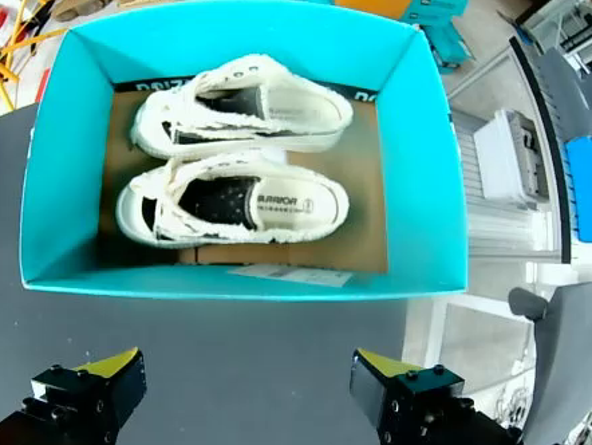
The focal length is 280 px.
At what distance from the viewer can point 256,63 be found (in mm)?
265

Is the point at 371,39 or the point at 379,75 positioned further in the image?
the point at 379,75

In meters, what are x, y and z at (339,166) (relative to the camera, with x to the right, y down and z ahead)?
(0.058, -0.074, 0.367)

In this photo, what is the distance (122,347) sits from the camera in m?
0.30

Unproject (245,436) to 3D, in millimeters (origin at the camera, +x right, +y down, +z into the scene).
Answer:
(-60, 303, 315)

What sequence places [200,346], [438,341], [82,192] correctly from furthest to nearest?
[438,341] → [200,346] → [82,192]

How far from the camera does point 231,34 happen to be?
0.26 meters

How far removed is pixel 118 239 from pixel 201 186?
0.450ft

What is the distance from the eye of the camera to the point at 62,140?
21.4cm

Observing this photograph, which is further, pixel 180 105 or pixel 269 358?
pixel 269 358

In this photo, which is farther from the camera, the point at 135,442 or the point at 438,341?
the point at 438,341

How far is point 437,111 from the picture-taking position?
0.841 ft

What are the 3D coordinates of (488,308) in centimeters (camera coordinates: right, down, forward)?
(75.4, 29.3, 86.6)

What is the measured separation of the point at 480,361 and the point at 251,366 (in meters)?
1.56

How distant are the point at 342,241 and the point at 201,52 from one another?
29.3cm

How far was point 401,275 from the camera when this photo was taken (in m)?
0.33

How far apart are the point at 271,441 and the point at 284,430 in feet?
0.09

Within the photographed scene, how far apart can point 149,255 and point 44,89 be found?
23.9 centimetres

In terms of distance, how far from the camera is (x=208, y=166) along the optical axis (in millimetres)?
260

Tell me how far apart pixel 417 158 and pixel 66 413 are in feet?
1.15

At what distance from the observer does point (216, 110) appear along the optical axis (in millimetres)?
291

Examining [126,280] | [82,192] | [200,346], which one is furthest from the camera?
[200,346]

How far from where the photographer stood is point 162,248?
0.32 metres
